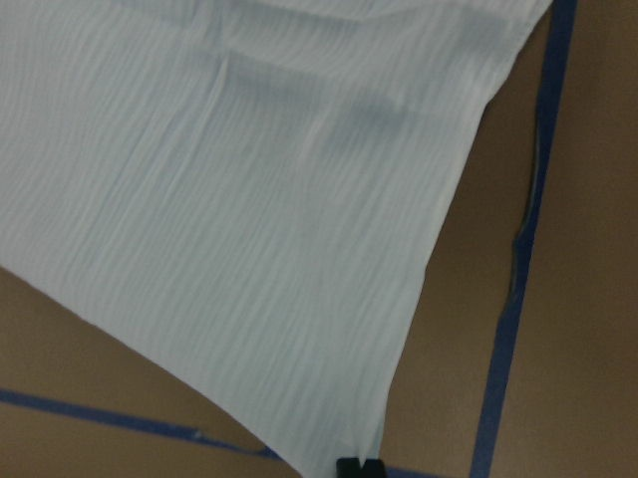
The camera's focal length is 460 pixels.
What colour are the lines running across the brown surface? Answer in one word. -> Blue
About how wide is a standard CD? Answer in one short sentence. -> A standard CD is about 12 centimetres across.
whether the point at x=498, y=77 is farther from the viewer than the point at x=48, y=273
Yes or no? -> no
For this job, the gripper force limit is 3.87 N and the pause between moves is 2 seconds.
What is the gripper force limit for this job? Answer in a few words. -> 3.87 N
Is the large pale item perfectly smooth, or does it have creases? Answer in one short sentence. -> It has some creases in it.
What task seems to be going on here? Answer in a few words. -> Handling a piece of cloth
between the point at x=570, y=124 and the spot at x=250, y=250 which is further from camera -> spot at x=250, y=250
What distance separates the point at x=498, y=77 from the spot at x=250, y=250? Report lengths in centimeters. -> 14.6
